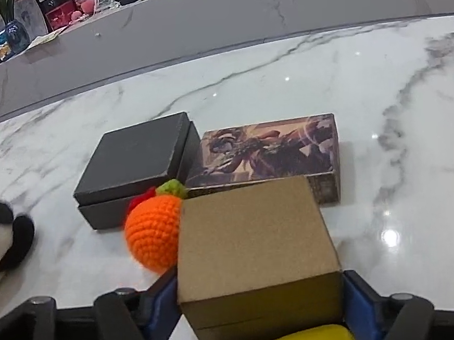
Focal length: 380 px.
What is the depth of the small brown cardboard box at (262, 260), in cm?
11.9
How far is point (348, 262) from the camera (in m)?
0.179
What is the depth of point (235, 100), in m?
0.323
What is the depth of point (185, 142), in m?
0.246
